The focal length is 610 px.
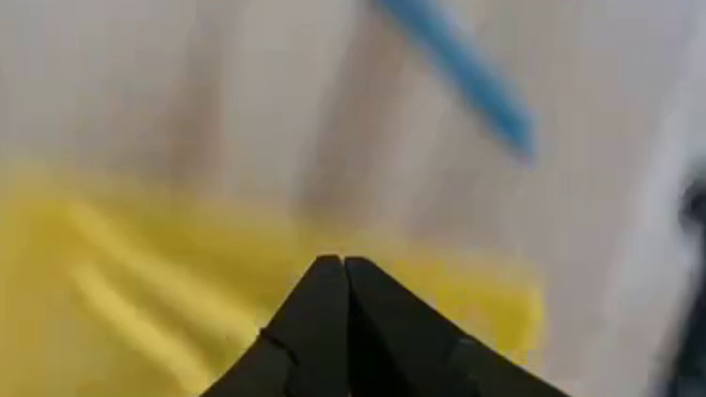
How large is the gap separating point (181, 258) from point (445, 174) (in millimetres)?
101

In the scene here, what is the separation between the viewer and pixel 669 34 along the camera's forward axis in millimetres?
261

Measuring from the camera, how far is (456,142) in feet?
0.76

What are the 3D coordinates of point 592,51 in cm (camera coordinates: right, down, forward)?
(9.3, -5.8, 24.8)

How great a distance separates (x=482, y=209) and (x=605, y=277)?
0.220 feet

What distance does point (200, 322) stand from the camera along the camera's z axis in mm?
207

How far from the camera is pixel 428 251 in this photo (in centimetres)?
23.5

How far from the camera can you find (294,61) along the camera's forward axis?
0.21 meters

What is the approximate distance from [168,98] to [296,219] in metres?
0.06

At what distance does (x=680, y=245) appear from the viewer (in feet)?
0.91

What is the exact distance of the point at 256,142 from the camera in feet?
0.67

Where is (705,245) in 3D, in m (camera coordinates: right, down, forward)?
(0.152, 0.020, 0.281)

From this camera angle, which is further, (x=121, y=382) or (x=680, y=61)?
(x=680, y=61)

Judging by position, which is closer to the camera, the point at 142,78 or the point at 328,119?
the point at 142,78

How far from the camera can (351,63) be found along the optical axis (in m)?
0.21

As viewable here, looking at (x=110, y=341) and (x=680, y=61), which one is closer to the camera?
(x=110, y=341)

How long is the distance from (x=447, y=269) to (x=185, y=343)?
0.10 metres

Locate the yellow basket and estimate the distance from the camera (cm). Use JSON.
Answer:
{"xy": [42, 290], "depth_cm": 18.7}
